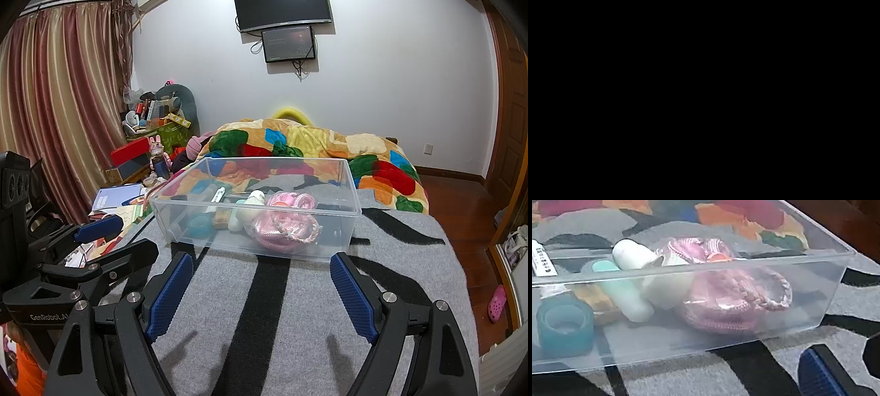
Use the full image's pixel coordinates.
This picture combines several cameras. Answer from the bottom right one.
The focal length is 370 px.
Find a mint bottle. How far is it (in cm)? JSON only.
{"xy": [628, 296], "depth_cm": 19.8}
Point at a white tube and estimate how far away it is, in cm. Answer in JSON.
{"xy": [542, 261], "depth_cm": 29.7}
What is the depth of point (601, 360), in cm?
22.0
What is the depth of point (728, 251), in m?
0.34
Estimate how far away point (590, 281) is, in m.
0.18
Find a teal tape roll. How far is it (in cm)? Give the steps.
Pixel: (565, 326)
Edges: (537, 328), (594, 322)
Size in pixels = sqrt((594 - 537)^2 + (328 - 322)^2) = 57 px
Real size ≈ 3.2 cm
Depth = focal length * real size / size in pixels = 370 * 3.2 / 57 = 20.8 cm
